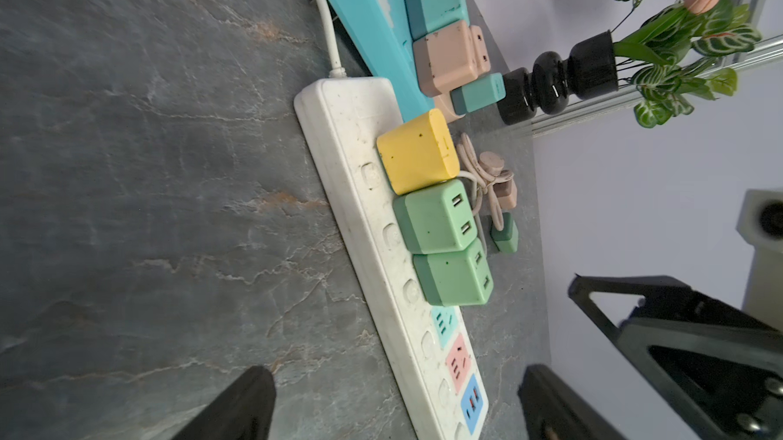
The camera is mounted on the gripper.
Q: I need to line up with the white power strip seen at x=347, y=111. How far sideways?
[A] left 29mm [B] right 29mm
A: [A] left 29mm
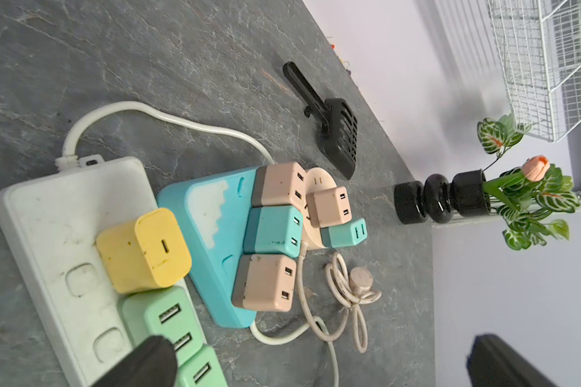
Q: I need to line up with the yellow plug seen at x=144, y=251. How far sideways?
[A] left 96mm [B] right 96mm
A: [A] left 96mm
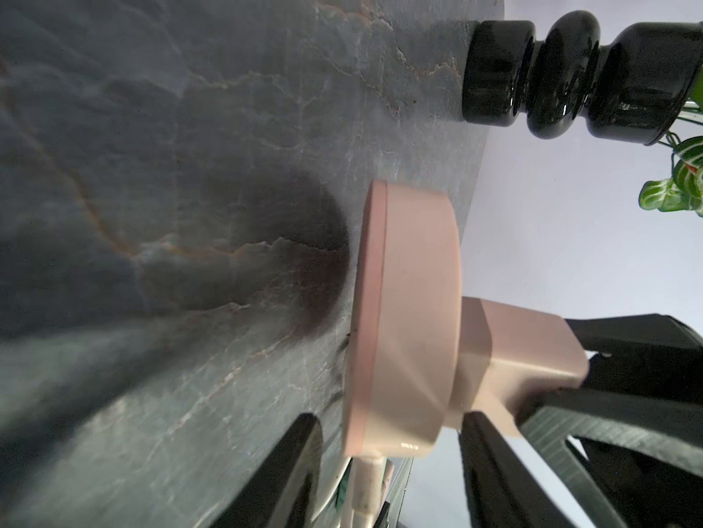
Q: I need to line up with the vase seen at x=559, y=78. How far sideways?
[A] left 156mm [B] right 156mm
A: [B] right 156mm
